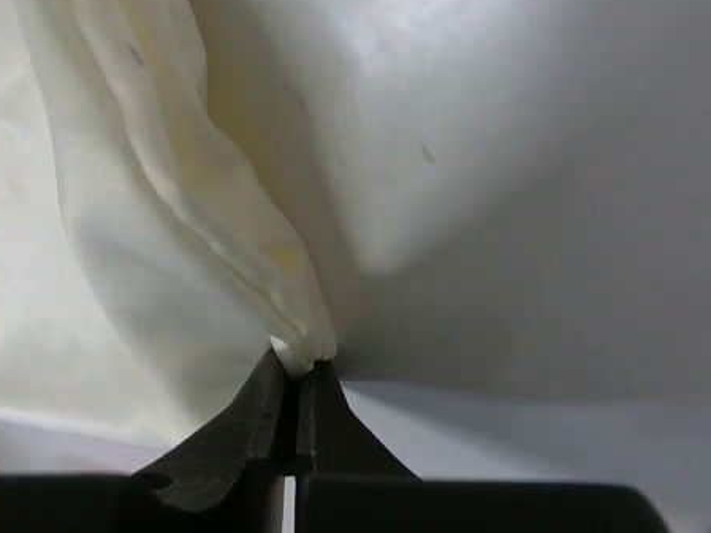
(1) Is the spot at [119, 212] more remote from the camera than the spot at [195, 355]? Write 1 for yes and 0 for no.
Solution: 0
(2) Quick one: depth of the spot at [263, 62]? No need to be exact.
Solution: 10 cm.
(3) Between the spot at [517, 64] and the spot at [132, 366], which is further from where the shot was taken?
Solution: The spot at [132, 366].
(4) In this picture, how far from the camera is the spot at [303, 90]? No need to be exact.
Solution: 10 cm.
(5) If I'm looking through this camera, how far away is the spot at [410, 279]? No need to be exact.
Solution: 11 cm.
